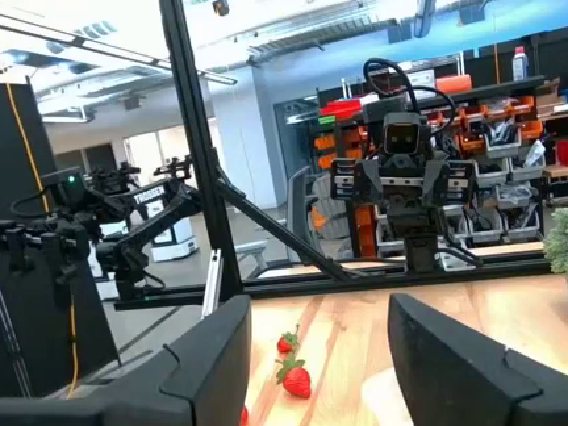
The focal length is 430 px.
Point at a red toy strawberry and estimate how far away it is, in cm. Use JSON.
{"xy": [295, 379], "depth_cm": 46.8}
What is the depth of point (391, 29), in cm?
465.9
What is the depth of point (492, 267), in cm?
69.5
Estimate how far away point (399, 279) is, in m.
0.735
